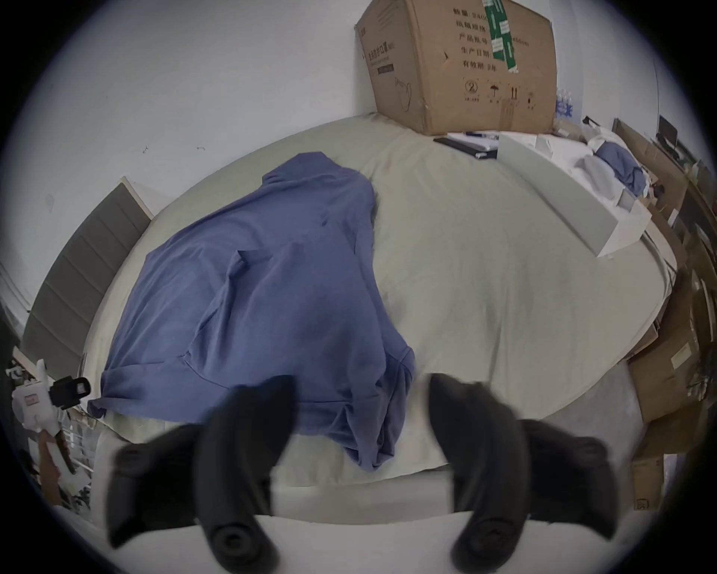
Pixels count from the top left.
1. Which is the more faraway one, the spot at pixel (195, 267) or the spot at pixel (444, 353)?
The spot at pixel (195, 267)
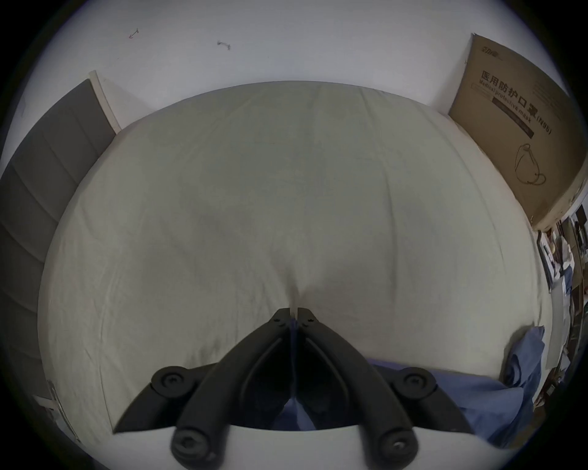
2. Which is the more faraway one, the spot at pixel (370, 226) or the spot at pixel (371, 289)?
The spot at pixel (370, 226)
